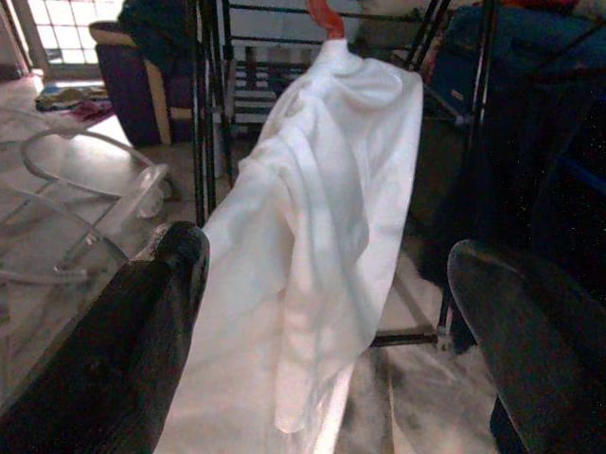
distance from camera to the point at (209, 65)?
A: 13.3 inches
B: 27.7 inches
C: 57.8 inches
D: 6.4 inches
B
Say the depth of the shirt at (322, 208).
A: 8.0 inches
B: 16.2 inches
C: 11.4 inches
D: 23.0 inches
A
Please tell me the depth of the point at (532, 422) as seen from the camera.
A: 4.7 inches
B: 7.9 inches
C: 2.8 inches
C
The point at (152, 271) is less than 7 inches from camera, true?
A: No
B: Yes
B
Quick one: depth of the point at (318, 244)?
A: 8.2 inches
B: 13.3 inches
A
depth from camera for the point at (309, 343)
A: 5.4 inches
B: 9.3 inches
C: 16.0 inches
B
Any idea how far the point at (299, 331) is from the shirt at (322, 208)?
A: 3.1 inches
B: 2.0 inches
A
Give me the range from the camera to the point at (299, 331).
A: 9.0 inches
B: 15.2 inches
A
